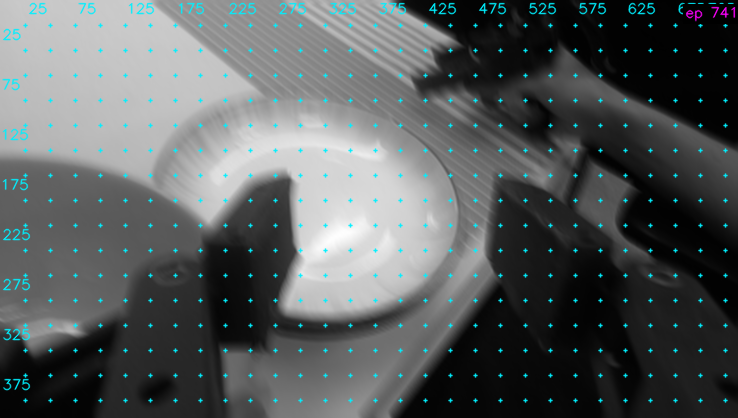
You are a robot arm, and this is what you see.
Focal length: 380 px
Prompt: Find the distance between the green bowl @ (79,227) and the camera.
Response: 12.9 cm

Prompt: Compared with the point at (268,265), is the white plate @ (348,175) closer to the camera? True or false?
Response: false

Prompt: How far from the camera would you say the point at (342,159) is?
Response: 29.8 cm

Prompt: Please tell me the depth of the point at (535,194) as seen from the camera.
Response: 9.6 cm

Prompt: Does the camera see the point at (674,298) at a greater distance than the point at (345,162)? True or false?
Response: false

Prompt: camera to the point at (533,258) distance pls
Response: 8.6 cm

